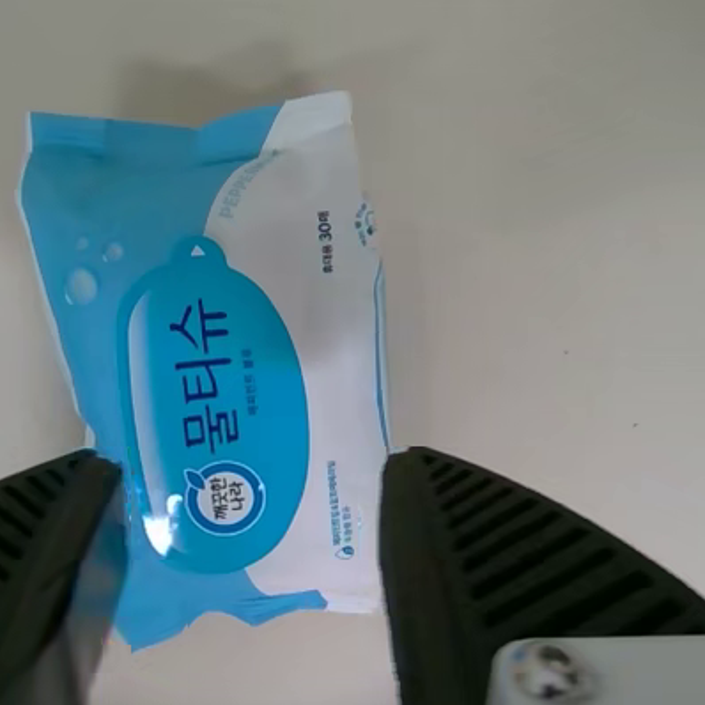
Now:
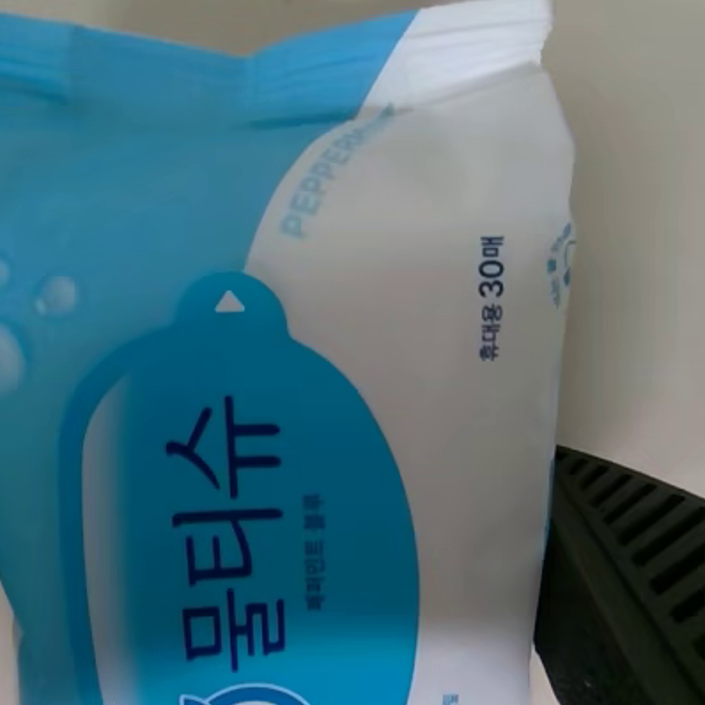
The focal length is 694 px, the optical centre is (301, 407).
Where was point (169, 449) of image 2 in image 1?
[171, 327]
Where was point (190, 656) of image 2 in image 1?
[188, 445]
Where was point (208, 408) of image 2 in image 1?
[190, 305]
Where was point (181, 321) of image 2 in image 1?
[174, 264]
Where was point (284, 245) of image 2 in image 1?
[222, 222]
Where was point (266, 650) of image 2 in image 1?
[228, 440]
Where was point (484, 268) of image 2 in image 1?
[321, 227]
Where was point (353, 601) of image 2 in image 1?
[271, 407]
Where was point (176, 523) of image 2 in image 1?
[177, 368]
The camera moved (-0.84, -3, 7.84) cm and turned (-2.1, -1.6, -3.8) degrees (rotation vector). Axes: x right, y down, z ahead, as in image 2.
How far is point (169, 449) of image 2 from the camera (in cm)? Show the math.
In image 1: (171, 327)
Lens distortion: small
Without the rotation = (171, 327) rotated by (2.1, 1.6, 3.8) degrees = (197, 294)
Shift in y = 294 - 449 = -155 px
Pixels from centre = 294 - 407 = -113 px
Depth = (focal length * move down - pixels from centre * move ahead) / shift = (694 * (-3) - (-113) * 7.84) / (-155) = (-2082 - (-885.92)) / (-155) = -1196.08 / (-155) = 7.7 cm
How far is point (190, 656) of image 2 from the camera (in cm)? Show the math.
In image 1: (188, 445)
Lens distortion: small
Without the rotation = (188, 445) rotated by (2.1, 1.6, 3.8) degrees = (207, 413)
Shift in y = 413 - 656 = -243 px
Pixels from centre = 413 - 407 = 6 px
Depth = (focal length * move down - pixels from centre * move ahead) / shift = (694 * (-3) - 6 * 7.84) / (-243) = (-2082 - 47.04) / (-243) = -2129.04 / (-243) = 8.8 cm
